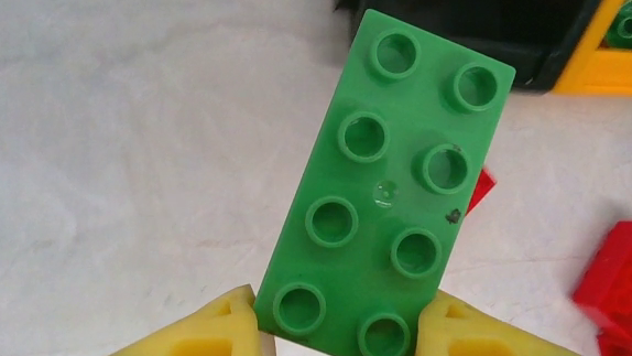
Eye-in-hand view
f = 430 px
1. If you scanned the image starting at its right edge, which would you reach last, the studs-up red brick at (x=623, y=280) or the green brick at (x=357, y=267)?
a. the studs-up red brick
b. the green brick
b
2. If the green brick at (x=357, y=267) and the studs-up red brick at (x=623, y=280) were towed in a line straight toward the camera, would the green brick at (x=357, y=267) be in front?
a. no
b. yes
b
3. After exchanging the positions of the green brick at (x=357, y=267) and the studs-up red brick at (x=623, y=280), would the camera see the studs-up red brick at (x=623, y=280) as the more distant of the two?
a. yes
b. no
b
4. If the studs-up red brick at (x=623, y=280) and the green brick at (x=357, y=267) got mixed up and traded places, where would the studs-up red brick at (x=623, y=280) sit relative to the green brick at (x=357, y=267) afterward, left or right?
a. right
b. left
b
